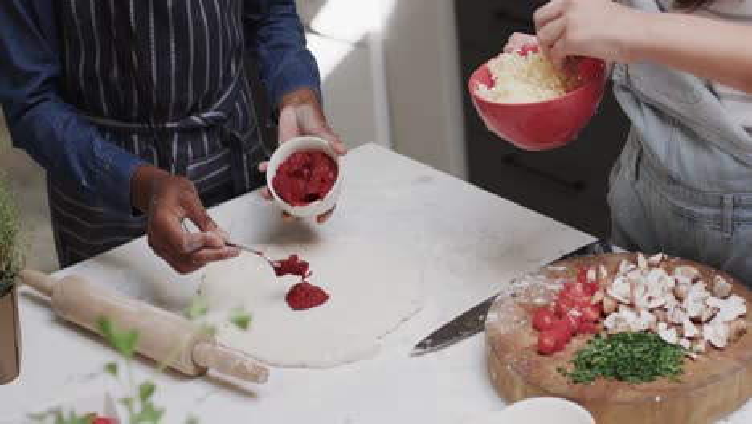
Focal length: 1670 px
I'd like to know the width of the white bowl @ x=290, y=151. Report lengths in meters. 0.124 meters
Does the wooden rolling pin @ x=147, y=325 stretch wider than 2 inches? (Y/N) Y
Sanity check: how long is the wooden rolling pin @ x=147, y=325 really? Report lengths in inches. 14.6 inches
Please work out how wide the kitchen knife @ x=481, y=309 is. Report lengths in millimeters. 36 millimeters
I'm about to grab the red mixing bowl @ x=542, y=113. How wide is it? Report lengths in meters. 0.163 meters
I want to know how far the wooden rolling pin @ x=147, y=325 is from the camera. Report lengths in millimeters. 2325 millimeters
